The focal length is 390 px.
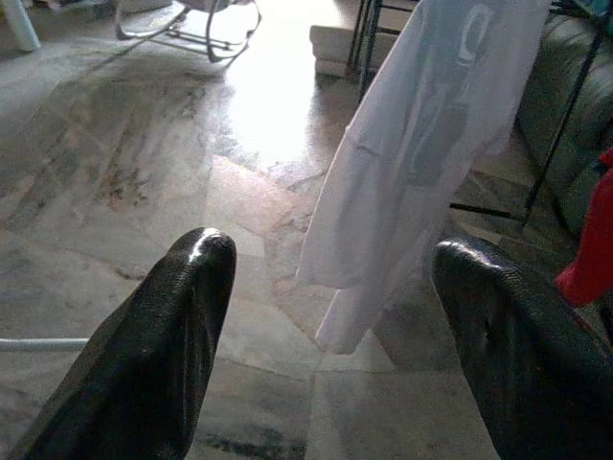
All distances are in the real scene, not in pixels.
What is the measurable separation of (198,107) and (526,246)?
1.175m

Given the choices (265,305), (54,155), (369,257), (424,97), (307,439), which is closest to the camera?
(424,97)

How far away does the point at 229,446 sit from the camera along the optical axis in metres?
0.692

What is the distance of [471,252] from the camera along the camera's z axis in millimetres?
86

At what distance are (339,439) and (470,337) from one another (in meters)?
0.739

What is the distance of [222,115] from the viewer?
4.588ft

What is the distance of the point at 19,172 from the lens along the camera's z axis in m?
1.078

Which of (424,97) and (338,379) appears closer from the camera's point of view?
(424,97)

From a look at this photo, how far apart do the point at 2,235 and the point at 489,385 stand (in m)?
1.157

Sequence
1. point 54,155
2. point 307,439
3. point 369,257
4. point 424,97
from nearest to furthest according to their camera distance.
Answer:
point 424,97 → point 369,257 → point 307,439 → point 54,155

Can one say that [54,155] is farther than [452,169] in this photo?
Yes

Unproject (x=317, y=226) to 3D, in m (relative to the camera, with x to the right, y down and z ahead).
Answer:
(0.009, -0.006, 0.529)

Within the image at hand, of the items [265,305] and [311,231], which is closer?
[311,231]

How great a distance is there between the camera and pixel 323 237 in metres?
0.530

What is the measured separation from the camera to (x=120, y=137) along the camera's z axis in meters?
1.238

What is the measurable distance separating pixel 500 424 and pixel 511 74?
63.8 centimetres

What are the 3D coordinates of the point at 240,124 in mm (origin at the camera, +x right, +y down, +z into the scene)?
(-247, -377, 1373)

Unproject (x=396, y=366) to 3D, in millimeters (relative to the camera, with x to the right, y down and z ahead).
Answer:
(182, 290, 834)

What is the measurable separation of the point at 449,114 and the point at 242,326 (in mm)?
598

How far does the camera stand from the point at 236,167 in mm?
1206

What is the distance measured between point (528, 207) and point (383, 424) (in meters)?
0.771

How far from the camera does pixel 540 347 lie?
6.0 cm

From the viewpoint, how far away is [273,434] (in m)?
0.715
